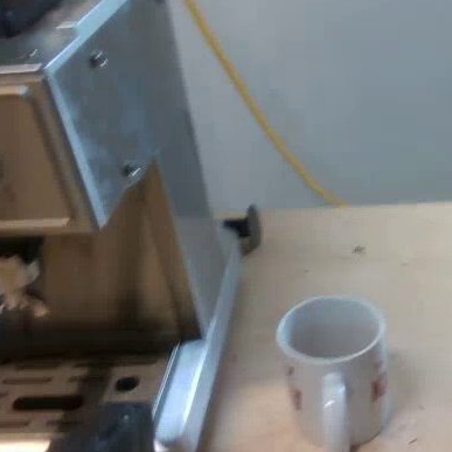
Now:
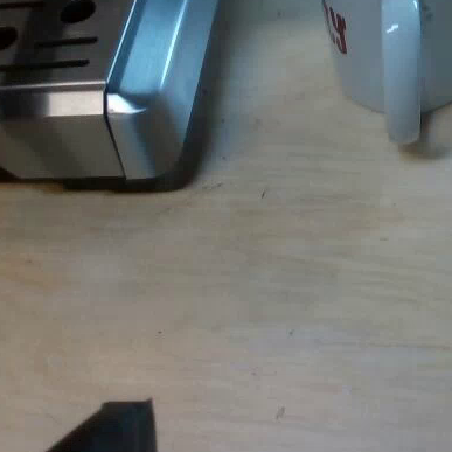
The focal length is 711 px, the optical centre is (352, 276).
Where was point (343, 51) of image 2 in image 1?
[299, 409]
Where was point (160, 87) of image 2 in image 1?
[179, 434]
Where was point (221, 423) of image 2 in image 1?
out of view
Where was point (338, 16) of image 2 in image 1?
[296, 389]
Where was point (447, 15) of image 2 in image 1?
[364, 390]
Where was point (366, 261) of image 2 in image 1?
out of view
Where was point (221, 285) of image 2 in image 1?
out of view
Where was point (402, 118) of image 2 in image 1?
out of view
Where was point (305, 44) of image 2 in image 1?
[273, 398]
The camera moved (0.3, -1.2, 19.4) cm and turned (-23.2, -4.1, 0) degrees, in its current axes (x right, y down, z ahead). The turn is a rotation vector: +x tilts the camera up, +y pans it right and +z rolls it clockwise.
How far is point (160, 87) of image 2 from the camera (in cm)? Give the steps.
Match in image 1: (179, 434)
Lens distortion: small
Without the rotation = (179, 434) rotated by (23.2, 4.1, 0) degrees = (234, 142)
Parallax in x = 234 - 160 = 74 px
Pixels from centre = 234 - 352 = -118 px
Depth = (focal length × move right - pixels from centre × move ahead) / parallax = (711 × 0.3 - (-118) × 19.4) / 74 = (213.3 - (-2289.2)) / 74 = 2502.5 / 74 = 33.8 cm
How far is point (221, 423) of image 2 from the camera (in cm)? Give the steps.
Match in image 1: out of view, so can't triangulate
Depth by eye ≈ 29.7 cm
